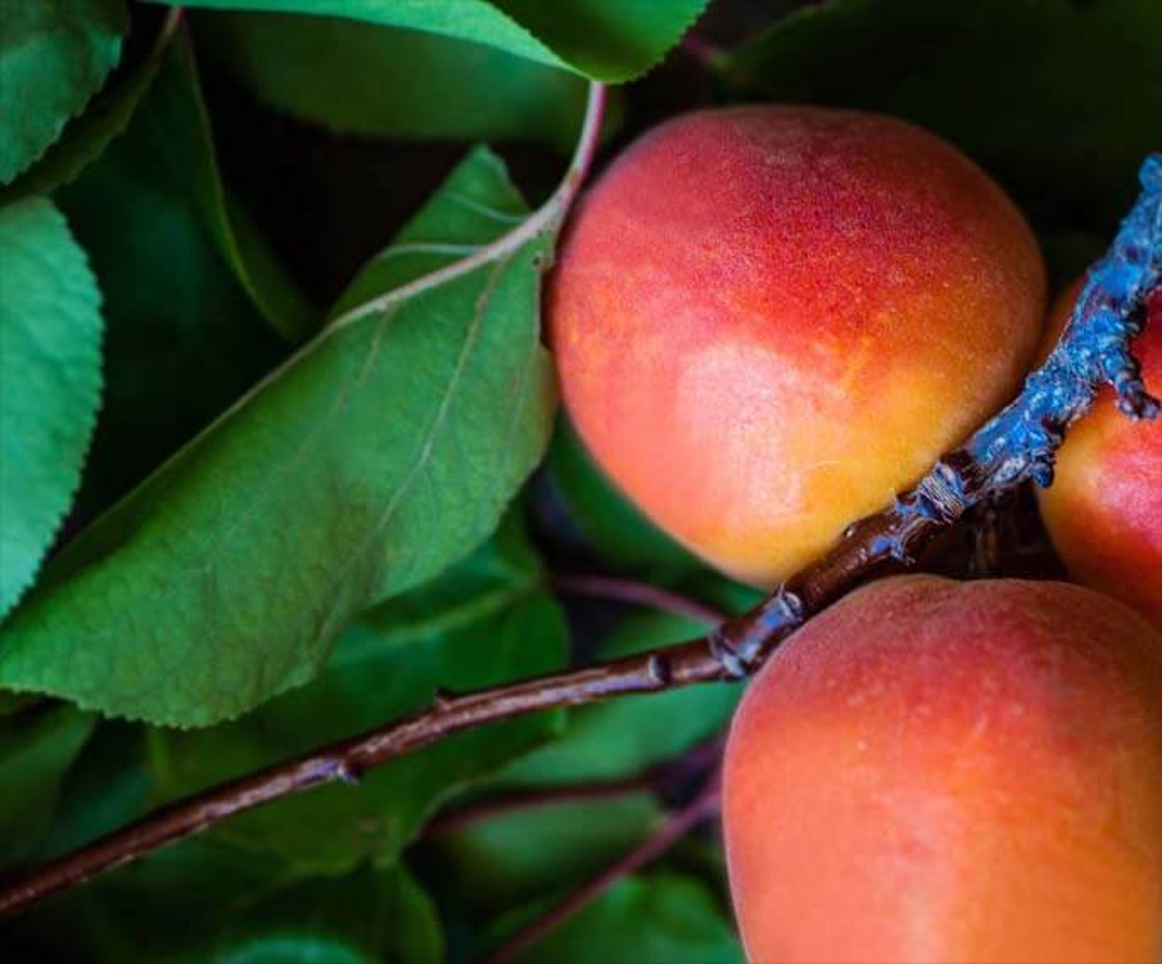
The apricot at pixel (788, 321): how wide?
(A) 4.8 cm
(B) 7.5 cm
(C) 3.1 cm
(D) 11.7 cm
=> (A)
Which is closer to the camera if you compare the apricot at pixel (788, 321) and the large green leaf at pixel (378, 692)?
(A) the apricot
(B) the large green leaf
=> (A)
